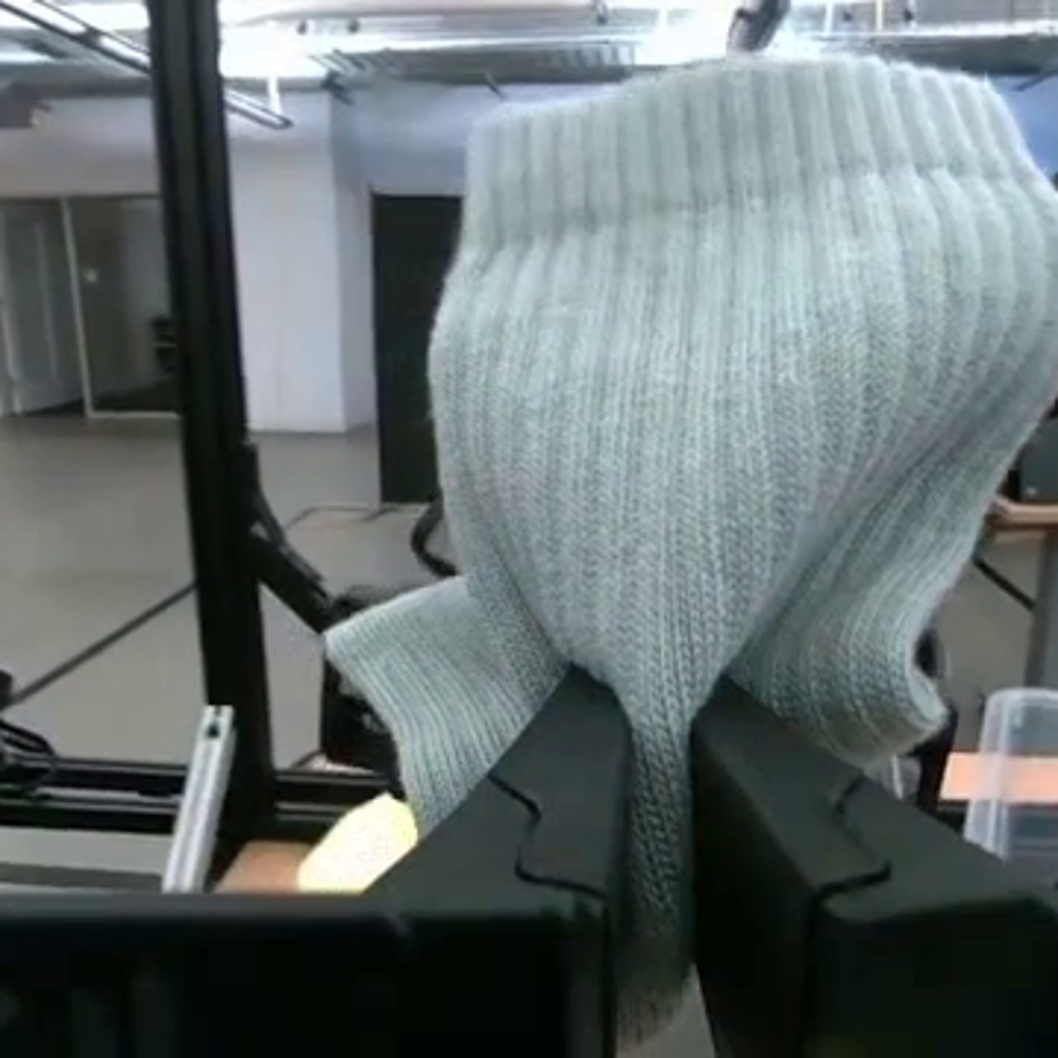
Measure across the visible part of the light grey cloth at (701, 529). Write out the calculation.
True size ≈ 5.7 cm
Edges: (442, 454), (939, 599)
Apparent size = √((939 - 442)² + (599 - 454)²) = 518 px
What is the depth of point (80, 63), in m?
4.792
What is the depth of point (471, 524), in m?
0.106
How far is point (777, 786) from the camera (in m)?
0.073
